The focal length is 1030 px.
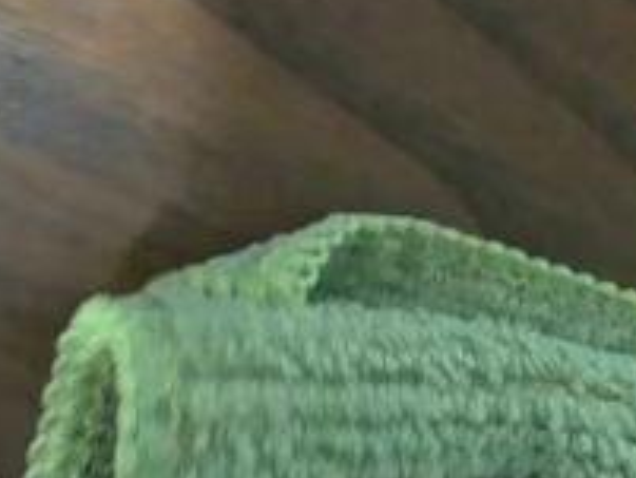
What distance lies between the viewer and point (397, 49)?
0.353 ft

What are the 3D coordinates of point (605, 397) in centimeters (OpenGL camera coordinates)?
(2.8, -1.6, -10.0)

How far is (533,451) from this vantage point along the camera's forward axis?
0.095 metres

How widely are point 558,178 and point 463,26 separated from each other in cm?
2.0

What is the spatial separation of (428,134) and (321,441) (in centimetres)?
3.9

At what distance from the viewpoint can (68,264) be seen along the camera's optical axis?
98 mm

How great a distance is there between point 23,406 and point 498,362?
0.045 metres

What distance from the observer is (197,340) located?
3.19 inches

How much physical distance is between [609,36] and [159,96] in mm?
50

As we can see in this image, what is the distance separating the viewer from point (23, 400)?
0.098 m

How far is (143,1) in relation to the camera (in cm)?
9.9

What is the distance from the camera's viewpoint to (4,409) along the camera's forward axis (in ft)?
0.320

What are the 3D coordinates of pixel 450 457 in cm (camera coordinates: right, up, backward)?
(1.2, -2.0, -9.1)

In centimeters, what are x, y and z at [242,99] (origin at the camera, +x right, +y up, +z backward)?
(-0.7, 1.3, -10.3)

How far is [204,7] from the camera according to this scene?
10.1 cm

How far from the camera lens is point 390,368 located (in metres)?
0.088
